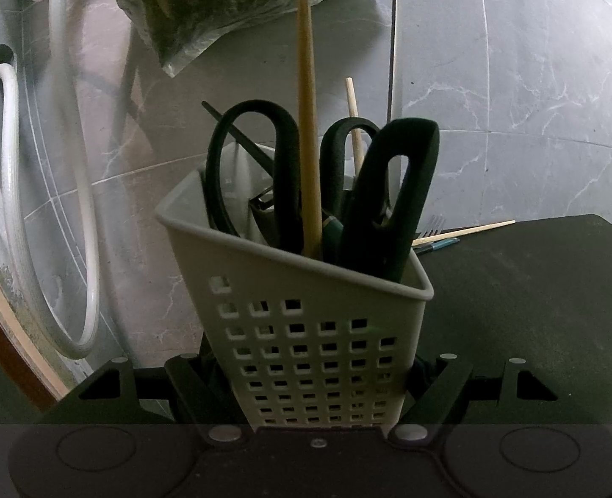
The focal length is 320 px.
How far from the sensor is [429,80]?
0.325 m

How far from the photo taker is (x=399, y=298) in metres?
0.083

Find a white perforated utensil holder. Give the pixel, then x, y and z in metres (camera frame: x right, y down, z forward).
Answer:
(315,346), at (0.003, 0.029, 0.093)

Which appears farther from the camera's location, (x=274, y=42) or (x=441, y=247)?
(x=441, y=247)

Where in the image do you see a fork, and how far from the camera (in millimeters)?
(434,225), 420 millimeters

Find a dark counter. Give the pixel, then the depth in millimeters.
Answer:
[548,312], 249 millimeters

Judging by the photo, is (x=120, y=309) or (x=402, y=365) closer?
(x=402, y=365)

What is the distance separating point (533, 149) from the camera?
1.222 ft

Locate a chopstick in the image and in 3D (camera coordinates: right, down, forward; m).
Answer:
(463, 233), at (0.218, -0.024, 0.402)

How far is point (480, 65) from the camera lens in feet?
1.030

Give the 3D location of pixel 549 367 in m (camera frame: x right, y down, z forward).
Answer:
(0.205, 0.097, 0.194)

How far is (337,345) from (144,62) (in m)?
0.370

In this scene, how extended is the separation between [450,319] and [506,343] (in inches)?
2.36

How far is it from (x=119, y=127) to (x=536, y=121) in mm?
569

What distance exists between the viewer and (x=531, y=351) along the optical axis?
215 mm

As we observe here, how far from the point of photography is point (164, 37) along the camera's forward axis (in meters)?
0.183

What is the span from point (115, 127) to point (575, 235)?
2.223ft

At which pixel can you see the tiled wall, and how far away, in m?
(61,185), 0.343 m

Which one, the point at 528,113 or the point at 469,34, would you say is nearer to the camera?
the point at 469,34

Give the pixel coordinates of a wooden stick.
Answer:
(309, 134)

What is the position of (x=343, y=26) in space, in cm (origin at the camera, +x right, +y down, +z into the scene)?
(3.9, -25.1, 29.0)

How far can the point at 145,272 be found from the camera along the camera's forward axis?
16.67 inches

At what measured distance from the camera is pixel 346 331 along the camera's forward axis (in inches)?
3.52
